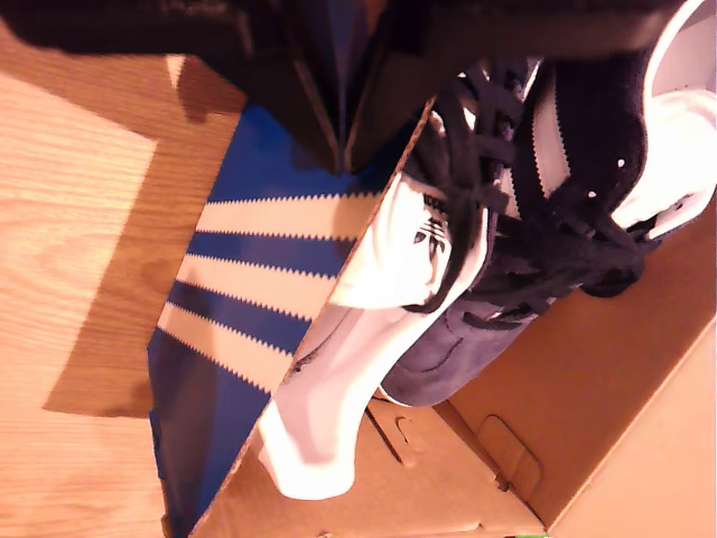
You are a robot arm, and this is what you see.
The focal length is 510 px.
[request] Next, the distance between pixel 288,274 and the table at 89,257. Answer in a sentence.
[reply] I get 0.117 m.
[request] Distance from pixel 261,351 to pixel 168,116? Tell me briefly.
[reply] approx 0.112 m
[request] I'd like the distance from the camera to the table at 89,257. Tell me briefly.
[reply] Depth: 0.218 m.
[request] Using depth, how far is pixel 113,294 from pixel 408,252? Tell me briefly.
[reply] Close to 0.148 m.
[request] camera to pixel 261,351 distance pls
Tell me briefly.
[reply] Depth: 0.149 m.
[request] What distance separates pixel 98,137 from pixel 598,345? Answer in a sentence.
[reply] I get 0.241 m.
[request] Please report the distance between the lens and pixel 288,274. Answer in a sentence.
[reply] I'd say 0.148 m.
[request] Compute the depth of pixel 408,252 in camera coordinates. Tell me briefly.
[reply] Close to 0.152 m.
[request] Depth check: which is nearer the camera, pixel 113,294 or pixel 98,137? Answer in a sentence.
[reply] Pretty sure it's pixel 98,137.
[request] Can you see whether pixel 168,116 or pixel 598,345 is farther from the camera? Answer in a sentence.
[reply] I think pixel 598,345.
